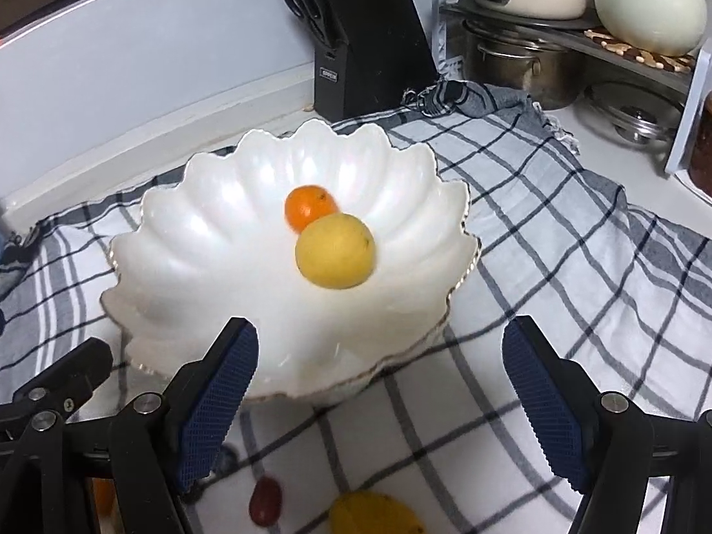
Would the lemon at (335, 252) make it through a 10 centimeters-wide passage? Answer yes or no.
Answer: Yes
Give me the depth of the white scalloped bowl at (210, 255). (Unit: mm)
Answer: 339 millimeters
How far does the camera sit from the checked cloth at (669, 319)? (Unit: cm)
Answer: 25.7 centimeters
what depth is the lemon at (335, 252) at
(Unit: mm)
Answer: 285 millimeters
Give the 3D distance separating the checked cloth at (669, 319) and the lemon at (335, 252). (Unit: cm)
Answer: 27.8 centimeters
